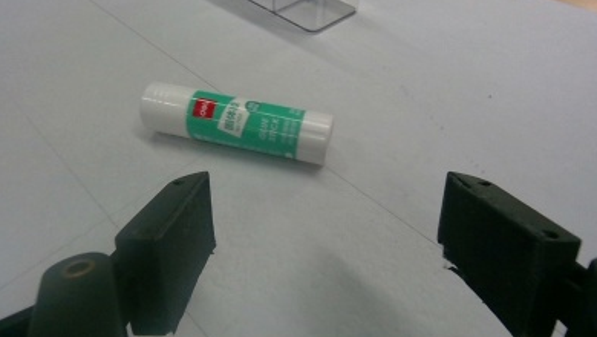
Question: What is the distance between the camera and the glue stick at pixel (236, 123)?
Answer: approximately 6.4 inches

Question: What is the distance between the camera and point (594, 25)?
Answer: approximately 11.4 inches

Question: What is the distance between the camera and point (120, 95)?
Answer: approximately 8.0 inches

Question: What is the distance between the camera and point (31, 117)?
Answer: approximately 7.4 inches

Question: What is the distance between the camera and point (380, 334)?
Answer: approximately 5.0 inches

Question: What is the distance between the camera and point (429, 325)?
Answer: approximately 5.1 inches

